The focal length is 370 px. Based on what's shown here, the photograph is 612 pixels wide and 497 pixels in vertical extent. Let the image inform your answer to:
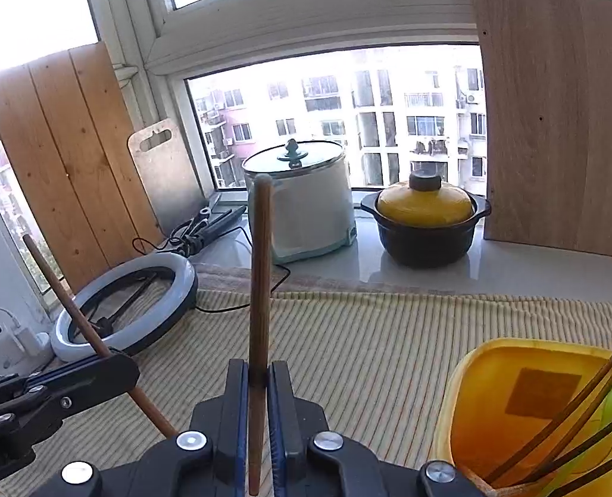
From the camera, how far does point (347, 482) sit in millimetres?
63

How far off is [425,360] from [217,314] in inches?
11.15

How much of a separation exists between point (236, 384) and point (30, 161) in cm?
58.0

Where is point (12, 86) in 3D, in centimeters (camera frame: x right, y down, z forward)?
(-45.4, -27.8, 40.6)

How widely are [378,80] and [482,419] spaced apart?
22.73 inches

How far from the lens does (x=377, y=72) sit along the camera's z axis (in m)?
0.609

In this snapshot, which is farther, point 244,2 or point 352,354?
point 244,2

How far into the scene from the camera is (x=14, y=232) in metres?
0.466

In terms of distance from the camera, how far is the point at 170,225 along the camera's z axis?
2.506 feet

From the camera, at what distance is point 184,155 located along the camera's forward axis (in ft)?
2.580

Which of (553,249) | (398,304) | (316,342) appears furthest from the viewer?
(553,249)

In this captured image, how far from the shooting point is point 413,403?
33.1cm

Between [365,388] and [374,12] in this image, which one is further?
[374,12]

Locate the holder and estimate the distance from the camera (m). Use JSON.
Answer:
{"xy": [486, 443], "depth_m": 0.244}

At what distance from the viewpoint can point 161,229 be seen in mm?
741

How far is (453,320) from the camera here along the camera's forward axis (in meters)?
0.419

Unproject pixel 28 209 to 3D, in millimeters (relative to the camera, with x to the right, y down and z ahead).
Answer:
(-466, -76, 491)

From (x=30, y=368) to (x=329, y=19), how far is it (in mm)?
737
